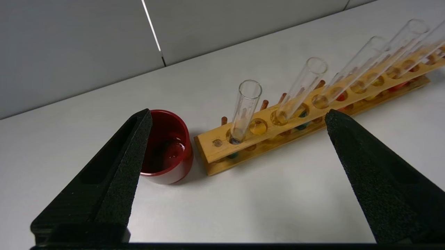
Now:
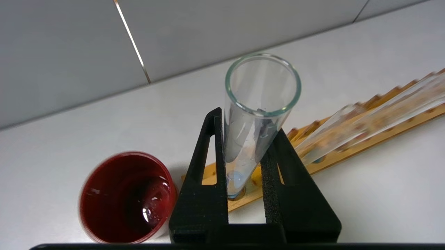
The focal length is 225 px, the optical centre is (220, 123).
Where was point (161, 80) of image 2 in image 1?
[175, 63]
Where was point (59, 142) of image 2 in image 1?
[93, 115]
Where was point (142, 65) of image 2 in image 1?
[160, 50]
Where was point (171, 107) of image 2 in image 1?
[184, 85]
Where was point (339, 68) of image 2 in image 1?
[329, 49]
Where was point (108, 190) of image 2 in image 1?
hidden
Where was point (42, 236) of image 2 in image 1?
hidden
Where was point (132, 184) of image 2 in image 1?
[154, 143]
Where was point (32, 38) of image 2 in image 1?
[78, 25]
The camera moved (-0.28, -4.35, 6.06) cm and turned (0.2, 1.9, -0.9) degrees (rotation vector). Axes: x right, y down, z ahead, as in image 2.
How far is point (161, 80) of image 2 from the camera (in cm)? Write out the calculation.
In image 1: (175, 63)
Lens distortion: small
Corrected for the turn = (175, 63) rotated by (-0.2, -1.9, 0.9) degrees = (168, 63)
Shift in y = 63 − 80 = -17 px
Pixels from centre = 63 − 123 = -60 px
Depth = (focal length × move down − pixels from centre × move ahead) / shift = (225 × (-4.35) − (-60) × 6.06) / (-17) = (-978.75 − (-363.6)) / (-17) = -615.15 / (-17) = 36.2 cm
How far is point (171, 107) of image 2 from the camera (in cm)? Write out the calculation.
In image 1: (184, 85)
Lens distortion: small
Corrected for the turn = (184, 85) rotated by (-0.2, -1.9, 0.9) degrees = (177, 85)
Shift in y = 85 − 107 = -22 px
Pixels from centre = 85 − 123 = -38 px
Depth = (focal length × move down − pixels from centre × move ahead) / shift = (225 × (-4.35) − (-38) × 6.06) / (-22) = (-978.75 − (-230.28)) / (-22) = -748.47 / (-22) = 34.0 cm
